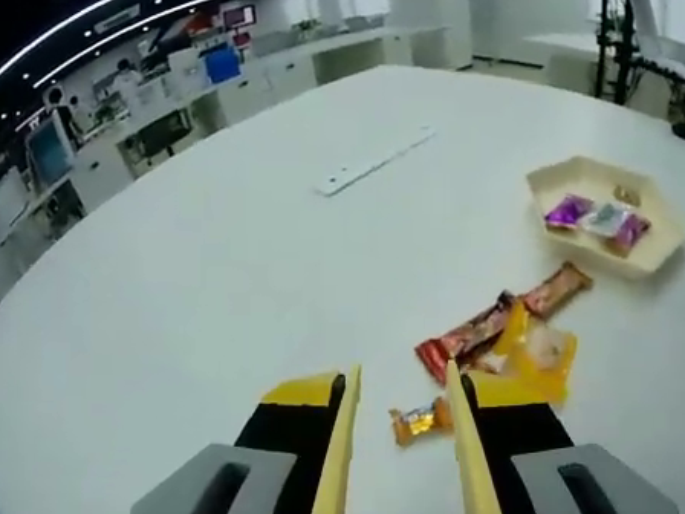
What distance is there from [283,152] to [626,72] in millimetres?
1036

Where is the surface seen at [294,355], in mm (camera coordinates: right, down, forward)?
(-44, 86, 274)

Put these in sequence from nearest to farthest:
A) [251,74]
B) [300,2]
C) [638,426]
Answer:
[638,426] < [251,74] < [300,2]

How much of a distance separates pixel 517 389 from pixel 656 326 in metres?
0.247

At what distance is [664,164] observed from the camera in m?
0.334

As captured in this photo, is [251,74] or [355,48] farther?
[355,48]

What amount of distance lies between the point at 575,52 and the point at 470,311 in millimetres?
2178

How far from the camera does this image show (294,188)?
0.491m

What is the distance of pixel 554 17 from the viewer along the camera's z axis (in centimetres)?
268.3

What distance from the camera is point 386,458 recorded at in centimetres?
19.1

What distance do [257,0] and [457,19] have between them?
4.974 meters

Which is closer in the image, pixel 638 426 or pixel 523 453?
pixel 523 453

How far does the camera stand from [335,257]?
0.354 meters

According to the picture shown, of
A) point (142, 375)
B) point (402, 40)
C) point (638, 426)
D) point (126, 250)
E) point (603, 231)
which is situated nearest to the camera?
point (638, 426)

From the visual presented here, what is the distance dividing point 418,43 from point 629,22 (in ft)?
12.915

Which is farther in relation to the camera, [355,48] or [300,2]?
[300,2]

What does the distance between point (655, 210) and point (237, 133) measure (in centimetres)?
91.6

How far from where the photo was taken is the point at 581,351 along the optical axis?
200 millimetres

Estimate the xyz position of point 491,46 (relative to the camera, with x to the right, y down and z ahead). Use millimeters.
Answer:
(2107, -3153, 3691)

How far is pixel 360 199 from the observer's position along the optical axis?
16.88 inches

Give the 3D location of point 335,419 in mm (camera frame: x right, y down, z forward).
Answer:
(-3, 46, 83)

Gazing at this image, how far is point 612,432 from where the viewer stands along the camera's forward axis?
0.473 ft

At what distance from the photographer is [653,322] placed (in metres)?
0.185
